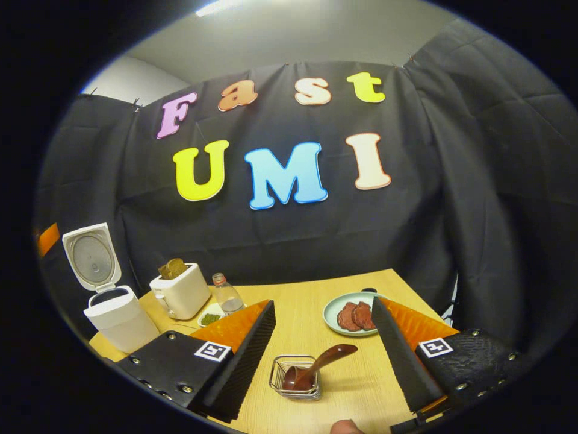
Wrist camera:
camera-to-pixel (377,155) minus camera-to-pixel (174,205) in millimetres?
-164 mm
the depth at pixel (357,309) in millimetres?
438 mm
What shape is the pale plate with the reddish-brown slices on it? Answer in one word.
Round
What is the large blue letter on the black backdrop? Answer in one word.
M
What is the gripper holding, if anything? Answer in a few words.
Nothing, its jaws are open
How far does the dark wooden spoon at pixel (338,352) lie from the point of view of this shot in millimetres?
171 mm
